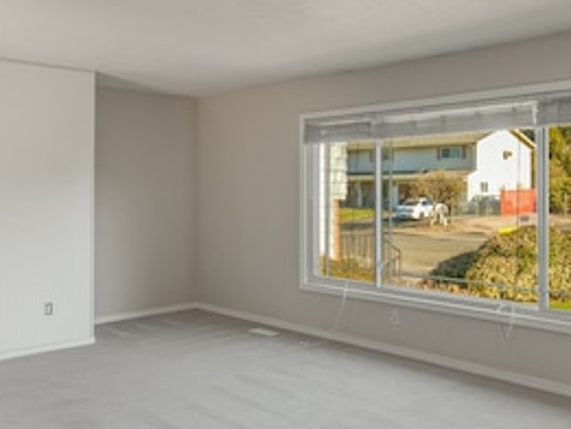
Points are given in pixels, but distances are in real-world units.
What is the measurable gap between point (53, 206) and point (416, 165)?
10.0ft

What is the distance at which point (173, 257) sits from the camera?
23.6 ft

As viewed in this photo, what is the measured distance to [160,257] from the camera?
709 centimetres

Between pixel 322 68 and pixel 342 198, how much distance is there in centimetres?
122

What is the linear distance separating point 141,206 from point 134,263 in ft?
1.96

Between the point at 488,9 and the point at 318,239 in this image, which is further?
the point at 318,239

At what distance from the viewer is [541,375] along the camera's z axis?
428 cm

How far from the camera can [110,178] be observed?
6.73 m

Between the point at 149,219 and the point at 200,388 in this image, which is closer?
the point at 200,388

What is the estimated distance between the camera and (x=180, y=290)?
725cm

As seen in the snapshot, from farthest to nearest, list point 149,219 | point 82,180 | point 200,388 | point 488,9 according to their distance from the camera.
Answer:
1. point 149,219
2. point 82,180
3. point 200,388
4. point 488,9

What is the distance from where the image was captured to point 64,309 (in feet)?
18.6

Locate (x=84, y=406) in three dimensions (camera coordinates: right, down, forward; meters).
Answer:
(-1.23, 1.18, 4.14)

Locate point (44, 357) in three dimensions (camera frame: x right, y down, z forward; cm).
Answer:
(-190, 113, 535)

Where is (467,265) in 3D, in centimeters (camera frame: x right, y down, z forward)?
(143, 40, 496)

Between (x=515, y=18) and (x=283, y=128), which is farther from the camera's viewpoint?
(x=283, y=128)

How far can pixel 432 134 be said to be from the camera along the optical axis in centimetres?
507

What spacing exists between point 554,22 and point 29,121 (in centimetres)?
409

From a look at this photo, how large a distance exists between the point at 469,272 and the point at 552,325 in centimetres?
86

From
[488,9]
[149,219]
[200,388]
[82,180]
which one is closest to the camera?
[488,9]

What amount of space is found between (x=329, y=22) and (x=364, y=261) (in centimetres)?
245

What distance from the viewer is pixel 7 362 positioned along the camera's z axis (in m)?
5.26

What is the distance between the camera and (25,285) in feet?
17.9
